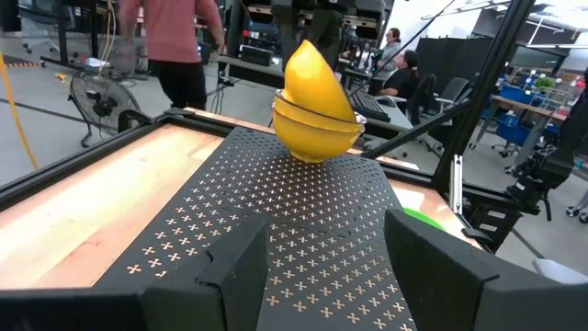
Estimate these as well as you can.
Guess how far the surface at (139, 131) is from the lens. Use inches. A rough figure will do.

27 inches.

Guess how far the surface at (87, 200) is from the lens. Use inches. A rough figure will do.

17 inches.

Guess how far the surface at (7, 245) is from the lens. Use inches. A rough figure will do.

13 inches.

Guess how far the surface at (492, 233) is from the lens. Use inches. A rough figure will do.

32 inches.

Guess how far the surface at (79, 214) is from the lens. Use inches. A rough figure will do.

16 inches.

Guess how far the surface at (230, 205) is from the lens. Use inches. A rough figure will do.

10 inches.

